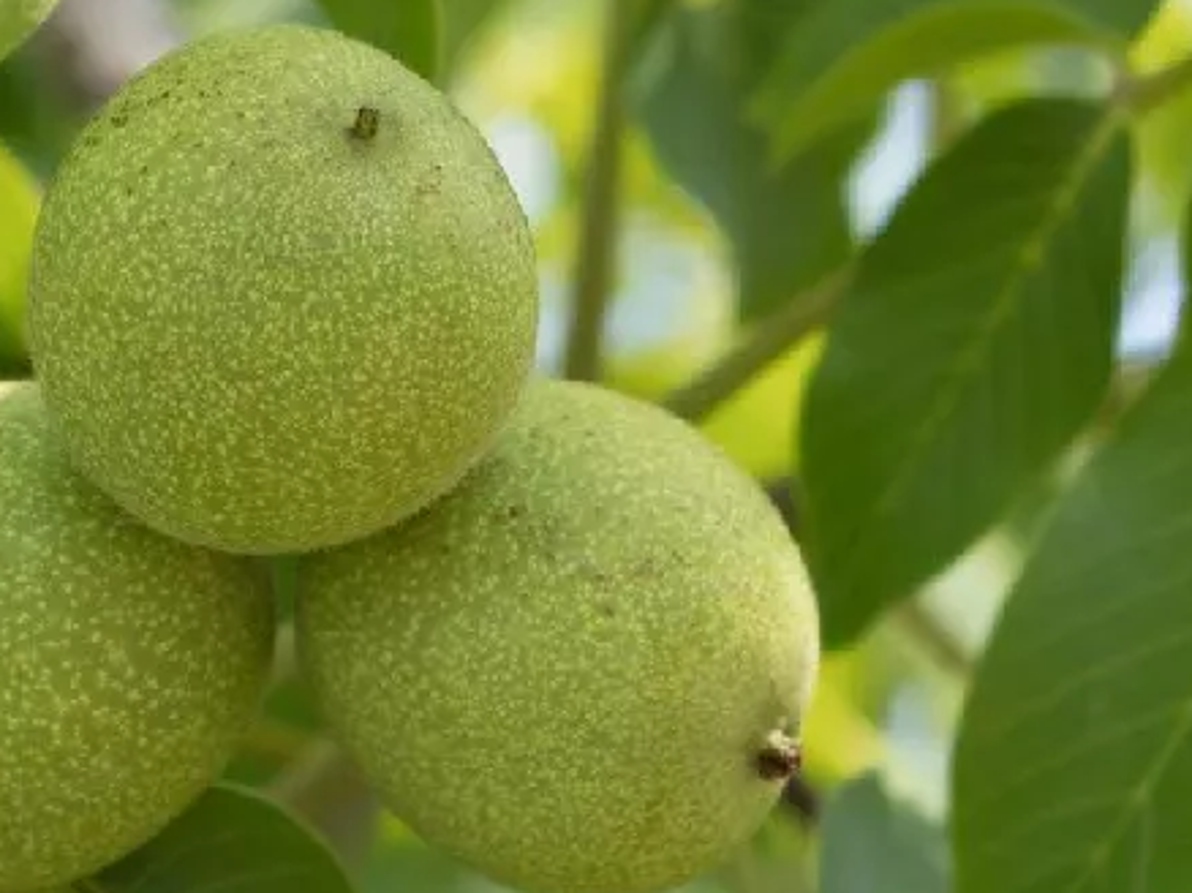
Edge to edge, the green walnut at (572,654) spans 1.7in.
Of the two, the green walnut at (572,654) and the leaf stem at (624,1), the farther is the leaf stem.
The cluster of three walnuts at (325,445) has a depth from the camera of 15.1in.
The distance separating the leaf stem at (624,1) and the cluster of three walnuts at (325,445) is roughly 6.7in.
